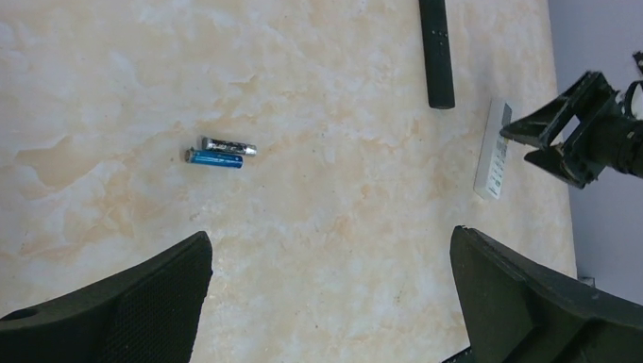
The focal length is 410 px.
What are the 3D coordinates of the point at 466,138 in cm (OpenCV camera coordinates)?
(19.4, -5.8, 53.6)

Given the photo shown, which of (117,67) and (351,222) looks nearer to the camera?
(117,67)

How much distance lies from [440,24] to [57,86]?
0.416 meters

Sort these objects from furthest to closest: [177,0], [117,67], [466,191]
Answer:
[466,191], [177,0], [117,67]

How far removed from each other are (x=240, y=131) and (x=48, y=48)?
5.33 inches

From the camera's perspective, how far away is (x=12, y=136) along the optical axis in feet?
0.800

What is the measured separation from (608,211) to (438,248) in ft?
1.526

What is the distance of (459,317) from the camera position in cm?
49.5

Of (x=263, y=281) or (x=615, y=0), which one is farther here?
(x=615, y=0)

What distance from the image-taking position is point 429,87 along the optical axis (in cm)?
49.0

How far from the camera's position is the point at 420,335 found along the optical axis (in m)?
0.448

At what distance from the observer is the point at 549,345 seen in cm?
8.4

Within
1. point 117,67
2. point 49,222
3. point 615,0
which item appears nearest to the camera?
point 49,222

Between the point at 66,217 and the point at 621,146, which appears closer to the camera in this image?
the point at 66,217

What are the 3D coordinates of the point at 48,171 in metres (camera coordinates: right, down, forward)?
(-0.166, -0.006, 0.253)

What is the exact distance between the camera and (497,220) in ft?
1.862

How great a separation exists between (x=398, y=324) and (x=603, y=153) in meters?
0.291

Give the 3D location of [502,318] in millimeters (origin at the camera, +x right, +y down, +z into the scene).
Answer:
(48, 36, 106)

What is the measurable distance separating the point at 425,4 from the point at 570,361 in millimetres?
491

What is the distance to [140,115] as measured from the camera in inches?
11.36

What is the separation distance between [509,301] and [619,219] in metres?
0.789

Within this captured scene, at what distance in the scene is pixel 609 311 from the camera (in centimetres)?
7.4

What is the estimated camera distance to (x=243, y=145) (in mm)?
326
